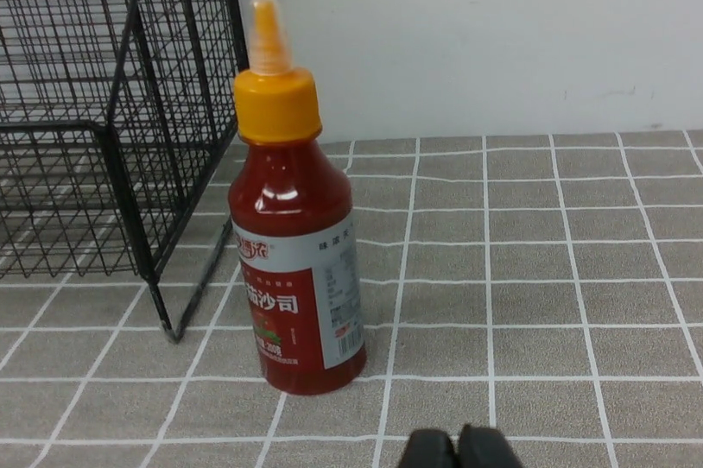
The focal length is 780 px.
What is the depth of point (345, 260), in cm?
33.6
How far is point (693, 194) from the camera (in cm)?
50.4
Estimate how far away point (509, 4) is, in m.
0.534
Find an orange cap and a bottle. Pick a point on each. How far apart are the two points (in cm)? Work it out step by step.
Orange cap: pixel (273, 86), depth ~ 29.4 cm
Bottle: pixel (288, 190), depth ~ 31.1 cm
Gap across the image ~ 3.7 cm
Depth gap = 31.1 - 29.4 = 1.7 cm
Straight-line distance = sqrt(gap across the image**2 + depth gap**2) = sqrt(3.7**2 + 1.7**2) = 4.1 cm
